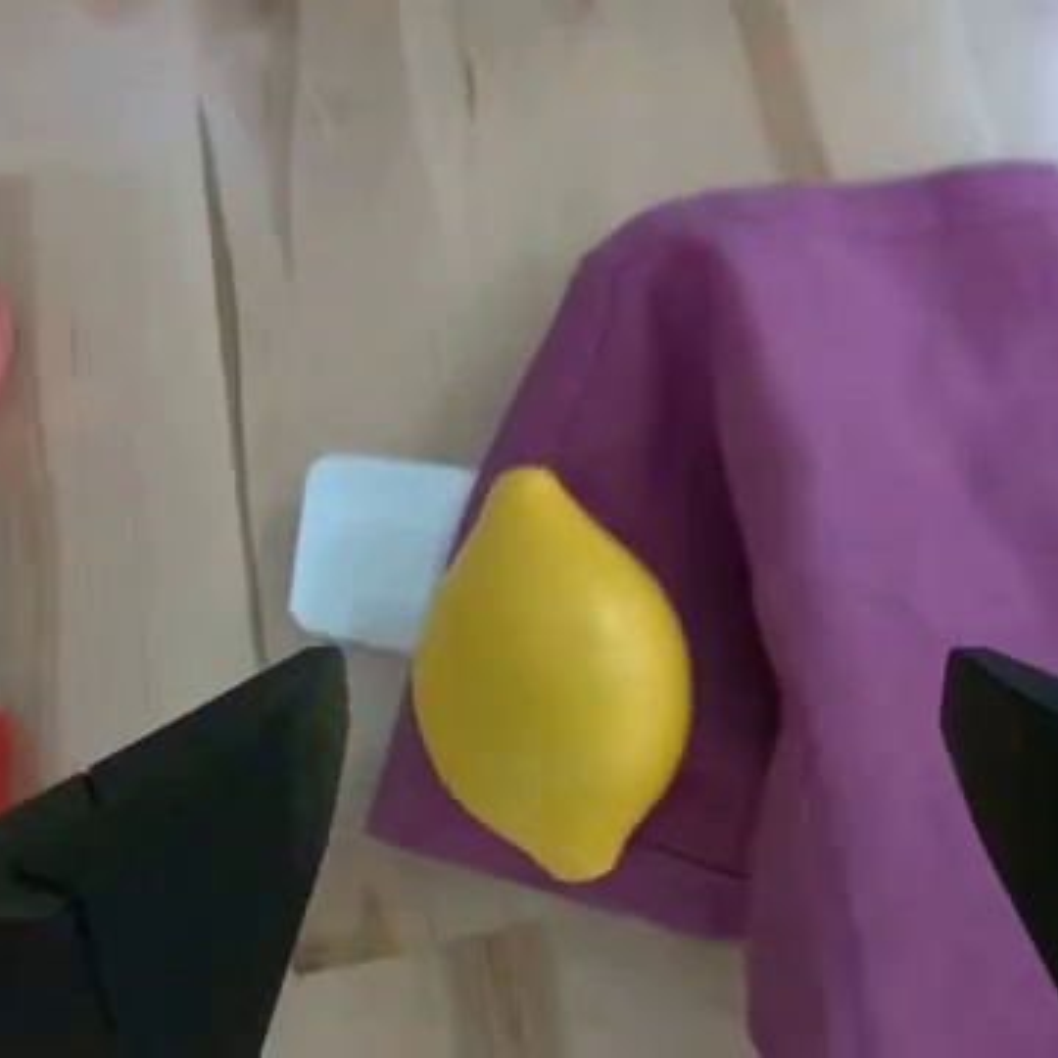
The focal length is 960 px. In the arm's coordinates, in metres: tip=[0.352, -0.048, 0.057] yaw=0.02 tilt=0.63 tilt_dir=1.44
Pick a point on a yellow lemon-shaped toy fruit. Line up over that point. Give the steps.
Yellow lemon-shaped toy fruit: pixel (551, 674)
Where the gripper would land: (638, 707)
Offset right in the image ≈ -0.013 m
Offset up in the image ≈ 0.004 m
Image right, in the arm's axes = (cos(yaw), sin(yaw)) = (cos(0.02), sin(0.02)) = (1.000, 0.020)
Image up, in the arm's axes = (-sin(yaw), cos(yaw)) = (-0.020, 1.000)
Move = offset right * image right + offset up * image up = -0.013 * (1.000, 0.020) + 0.004 * (-0.020, 1.000) = (-0.013, 0.004) m
Goal = tip + move = (0.352, -0.048) + (-0.013, 0.004) = (0.339, -0.044) m
Length of the move = sqrt((-0.013)^2 + 0.004^2) = 0.014 m
Lined up already (within 0.02 m)? 0.014 < 0.02, so yes
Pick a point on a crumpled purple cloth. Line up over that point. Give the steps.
Crumpled purple cloth: pixel (1030, 504)
Where the gripper would land: (638, 707)
Offset right in the image ≈ 0.081 m
Offset up in the image ≈ 0.040 m
Image right, in the arm's axes = (cos(yaw), sin(yaw)) = (cos(0.02), sin(0.02)) = (1.000, 0.020)
Image up, in the arm's axes = (-sin(yaw), cos(yaw)) = (-0.020, 1.000)
Move = offset right * image right + offset up * image up = 0.081 * (1.000, 0.020) + 0.040 * (-0.020, 1.000) = (0.080, 0.042) m
Goal = tip + move = (0.352, -0.048) + (0.080, 0.042) = (0.432, -0.006) m
Length of the move = sqrt(0.080^2 + 0.042^2) = 0.090 m
Lined up already (within 0.02 m)? 0.090 >= 0.02, so no
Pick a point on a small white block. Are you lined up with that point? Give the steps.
Small white block: pixel (371, 545)
Where the gripper would land: (638, 707)
Offset right in the image ≈ -0.043 m
Offset up in the image ≈ 0.031 m
Image right, in the arm's axes = (cos(yaw), sin(yaw)) = (cos(0.02), sin(0.02)) = (1.000, 0.020)
Image up, in the arm's axes = (-sin(yaw), cos(yaw)) = (-0.020, 1.000)
Move = offset right * image right + offset up * image up = -0.043 * (1.000, 0.020) + 0.031 * (-0.020, 1.000) = (-0.044, 0.030) m
Goal = tip + move = (0.352, -0.048) + (-0.044, 0.030) = (0.308, -0.018) m
Length of the move = sqrt((-0.044)^2 + 0.030^2) = 0.053 m
Lined up (within 0.02 m)? 0.053 >= 0.02, so no
